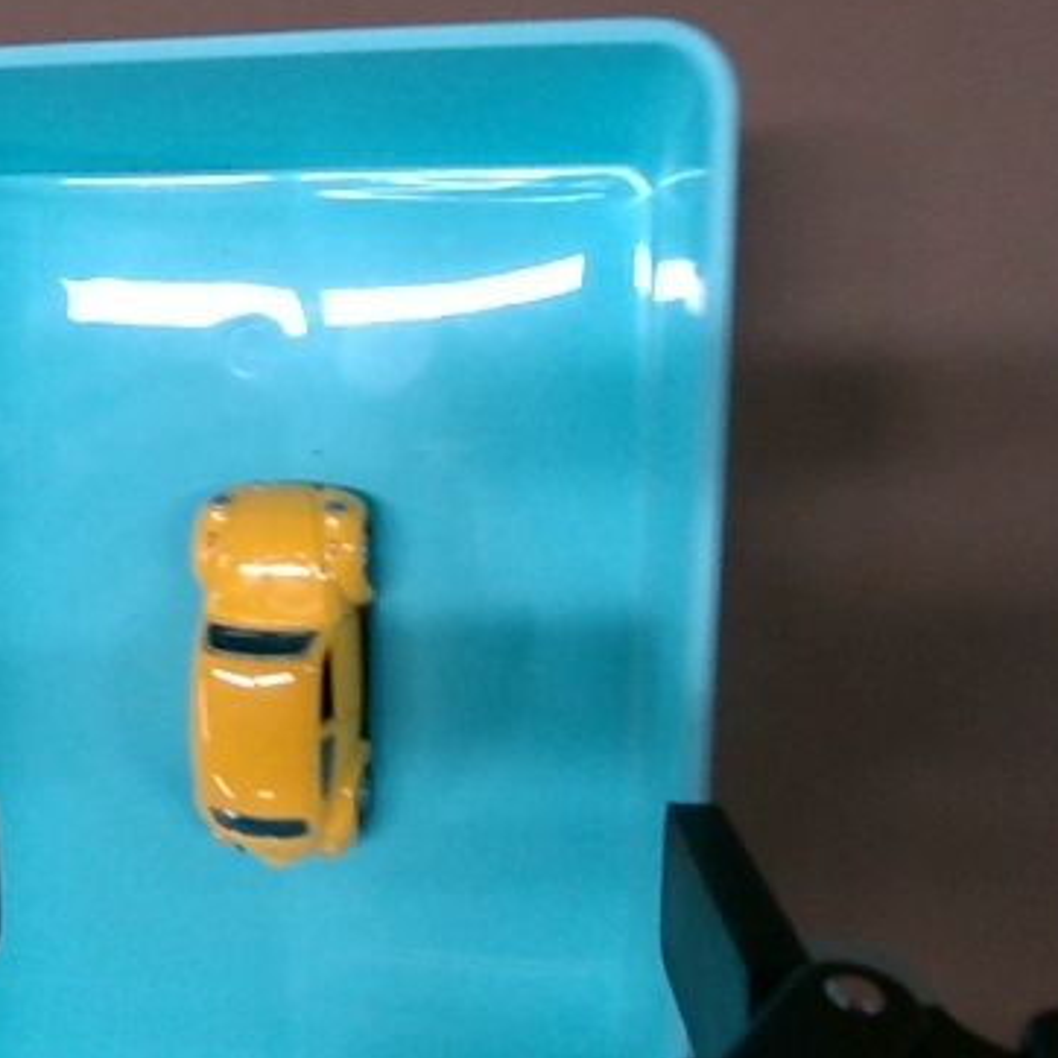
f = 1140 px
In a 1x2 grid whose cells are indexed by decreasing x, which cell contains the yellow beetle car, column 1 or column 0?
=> column 1
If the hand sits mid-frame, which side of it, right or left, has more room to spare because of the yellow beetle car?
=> right
